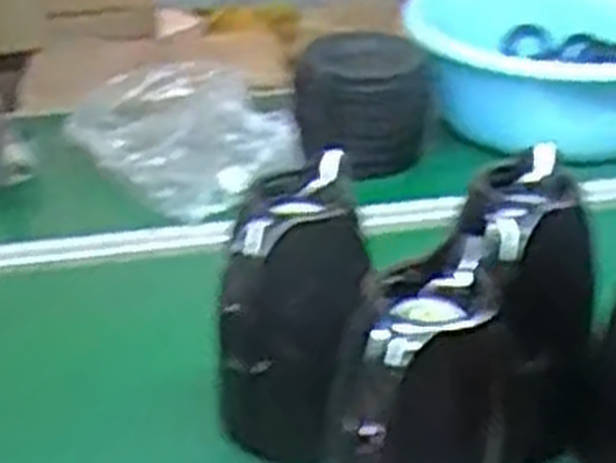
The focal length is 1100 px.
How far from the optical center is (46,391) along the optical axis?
955 mm

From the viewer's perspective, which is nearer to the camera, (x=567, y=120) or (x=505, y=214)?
(x=505, y=214)

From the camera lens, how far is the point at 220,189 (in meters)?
1.17

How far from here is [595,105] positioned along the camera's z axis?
129.5cm

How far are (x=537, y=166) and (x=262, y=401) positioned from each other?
0.875 ft

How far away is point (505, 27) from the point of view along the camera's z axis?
144.5cm

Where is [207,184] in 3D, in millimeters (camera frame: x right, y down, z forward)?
(-107, -50, 1171)

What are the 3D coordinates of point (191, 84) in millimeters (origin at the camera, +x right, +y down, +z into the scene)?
(-139, -175, 1306)

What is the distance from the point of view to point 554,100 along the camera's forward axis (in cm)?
129.6

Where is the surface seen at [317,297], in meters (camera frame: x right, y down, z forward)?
(0.007, 0.048, 0.787)

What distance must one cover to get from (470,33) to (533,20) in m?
0.09

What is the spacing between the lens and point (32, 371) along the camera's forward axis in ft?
3.16

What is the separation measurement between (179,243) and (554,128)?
498 millimetres

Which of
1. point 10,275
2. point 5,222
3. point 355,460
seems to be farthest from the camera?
point 5,222

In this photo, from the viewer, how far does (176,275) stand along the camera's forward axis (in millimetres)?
1035

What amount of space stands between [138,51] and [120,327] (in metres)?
1.14

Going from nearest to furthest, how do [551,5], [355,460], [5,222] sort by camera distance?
[355,460], [5,222], [551,5]

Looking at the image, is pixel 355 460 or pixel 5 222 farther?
pixel 5 222

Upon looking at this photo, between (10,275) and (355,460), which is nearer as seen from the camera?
(355,460)

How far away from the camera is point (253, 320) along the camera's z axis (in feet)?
2.53

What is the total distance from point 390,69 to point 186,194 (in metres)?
0.28

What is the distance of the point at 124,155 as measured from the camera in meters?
1.25

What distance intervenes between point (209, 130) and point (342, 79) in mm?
160
